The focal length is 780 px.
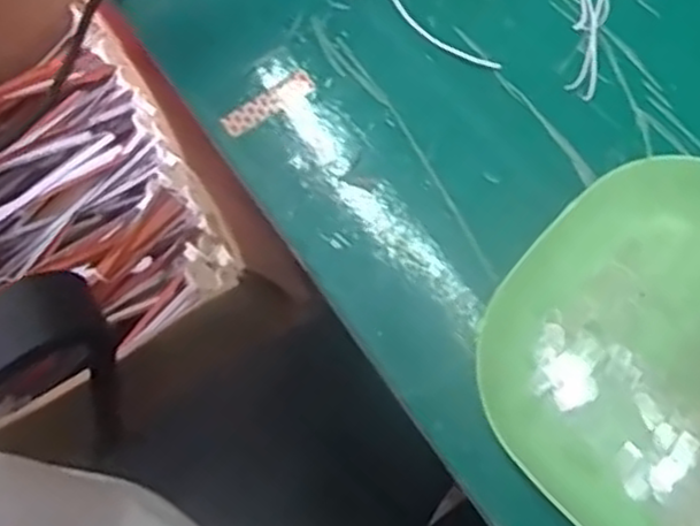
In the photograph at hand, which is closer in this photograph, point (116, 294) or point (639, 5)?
point (639, 5)

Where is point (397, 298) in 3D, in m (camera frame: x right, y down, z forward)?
(0.022, 0.014, 0.338)

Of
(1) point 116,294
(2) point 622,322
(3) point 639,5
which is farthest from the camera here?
(1) point 116,294

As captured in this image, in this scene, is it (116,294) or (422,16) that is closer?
(422,16)

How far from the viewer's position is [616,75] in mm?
340

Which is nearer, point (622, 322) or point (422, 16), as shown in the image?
point (622, 322)

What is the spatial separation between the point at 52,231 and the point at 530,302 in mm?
967

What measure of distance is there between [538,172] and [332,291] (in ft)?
0.337

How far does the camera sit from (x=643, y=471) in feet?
0.969

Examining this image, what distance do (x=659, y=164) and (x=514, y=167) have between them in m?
0.069

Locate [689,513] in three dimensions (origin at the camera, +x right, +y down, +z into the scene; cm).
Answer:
(12.6, 9.3, 28.6)

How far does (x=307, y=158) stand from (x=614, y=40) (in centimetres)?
15.3

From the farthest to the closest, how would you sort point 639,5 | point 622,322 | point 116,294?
point 116,294 → point 639,5 → point 622,322

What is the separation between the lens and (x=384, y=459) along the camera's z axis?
642 mm

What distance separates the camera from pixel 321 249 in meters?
0.349

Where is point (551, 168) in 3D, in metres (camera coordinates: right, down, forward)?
(0.090, -0.042, 0.340)

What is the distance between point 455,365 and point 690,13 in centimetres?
19.9

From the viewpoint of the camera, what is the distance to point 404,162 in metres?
0.353

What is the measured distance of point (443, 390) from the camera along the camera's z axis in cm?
32.2

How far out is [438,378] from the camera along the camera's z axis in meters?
0.325

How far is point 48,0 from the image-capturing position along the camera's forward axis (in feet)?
3.710

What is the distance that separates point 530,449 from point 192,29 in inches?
10.25

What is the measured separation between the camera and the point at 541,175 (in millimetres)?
340
